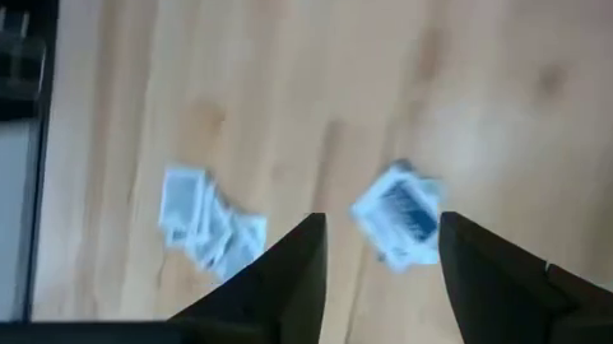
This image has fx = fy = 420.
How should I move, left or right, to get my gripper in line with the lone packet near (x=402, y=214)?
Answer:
right
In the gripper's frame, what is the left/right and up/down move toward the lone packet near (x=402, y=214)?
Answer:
right: 1.9 cm, down: 5.9 cm
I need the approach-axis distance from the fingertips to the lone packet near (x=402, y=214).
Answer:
around 12.8 cm
